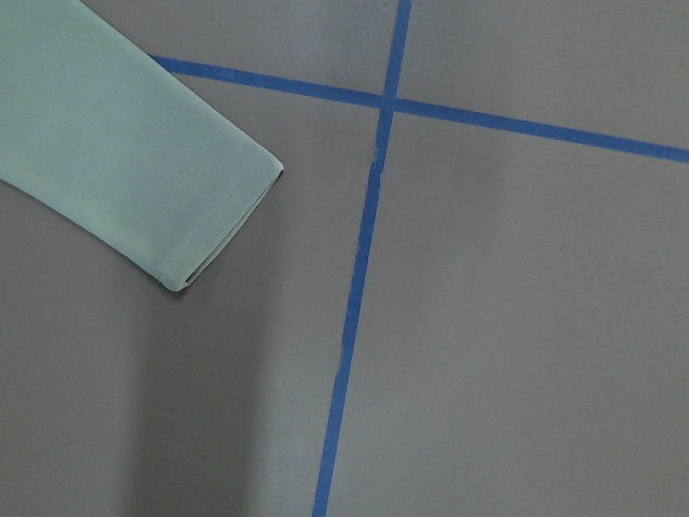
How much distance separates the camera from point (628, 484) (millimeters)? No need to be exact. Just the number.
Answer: 377
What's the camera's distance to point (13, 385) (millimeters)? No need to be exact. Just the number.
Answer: 362
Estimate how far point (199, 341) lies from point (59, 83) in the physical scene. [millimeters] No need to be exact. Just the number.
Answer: 215
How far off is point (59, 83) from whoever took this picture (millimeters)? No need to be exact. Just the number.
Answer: 364
